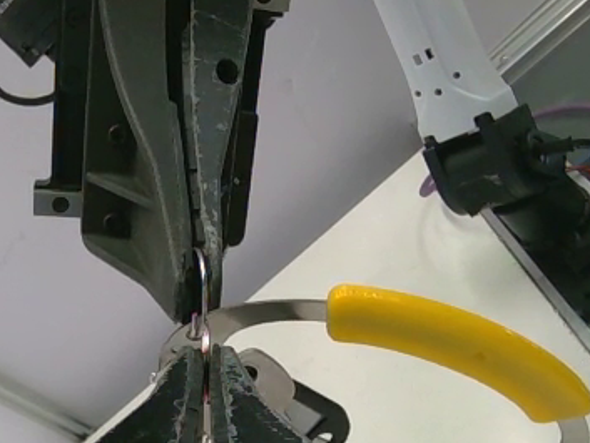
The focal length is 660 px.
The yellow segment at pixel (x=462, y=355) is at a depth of 17 centimetres.
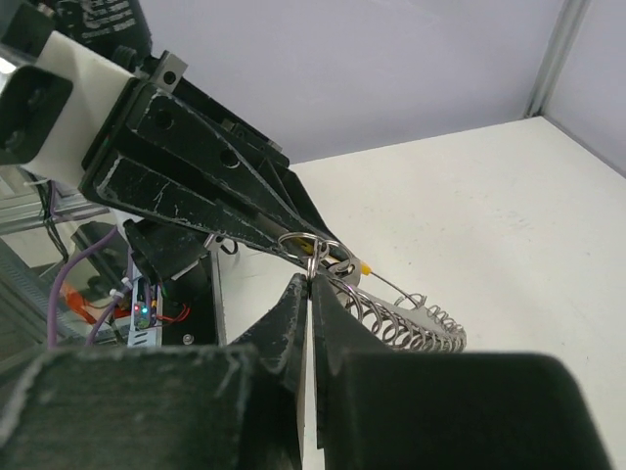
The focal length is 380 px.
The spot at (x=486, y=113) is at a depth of 83 centimetres.
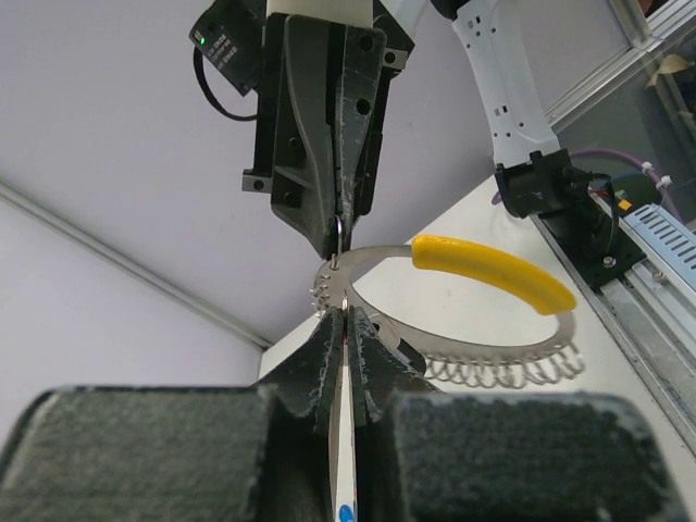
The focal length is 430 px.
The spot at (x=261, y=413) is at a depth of 3 centimetres.
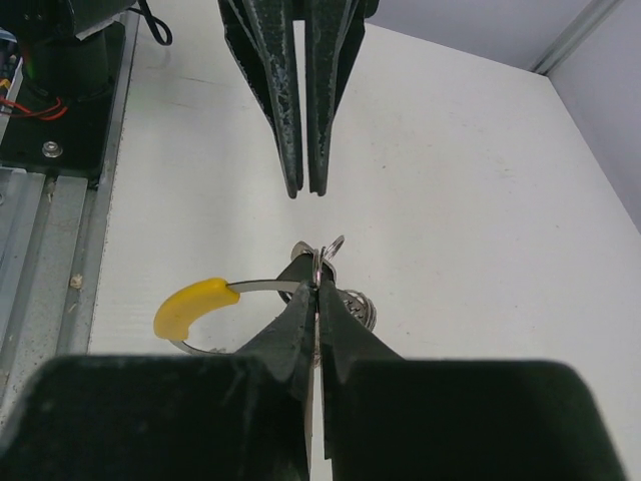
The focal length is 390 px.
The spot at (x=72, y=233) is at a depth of 29 centimetres.
